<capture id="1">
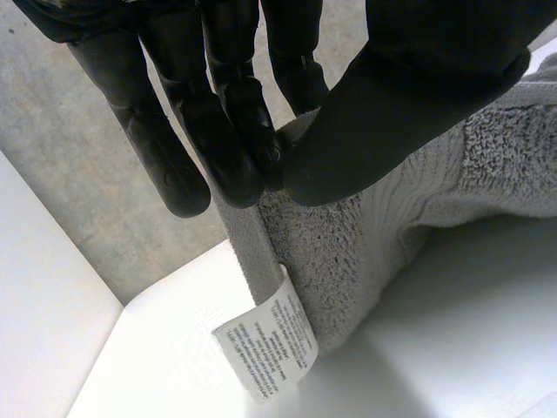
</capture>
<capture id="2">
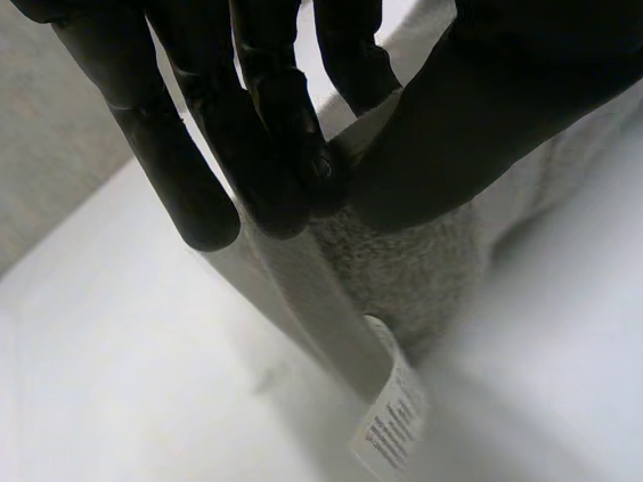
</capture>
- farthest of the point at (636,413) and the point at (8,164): the point at (8,164)
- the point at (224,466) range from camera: 271 millimeters
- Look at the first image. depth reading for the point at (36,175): 581 millimeters
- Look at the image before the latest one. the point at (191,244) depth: 652 millimeters
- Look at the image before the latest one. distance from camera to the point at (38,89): 558 millimeters
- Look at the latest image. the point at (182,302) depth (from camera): 390 millimeters
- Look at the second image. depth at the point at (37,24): 607 millimeters
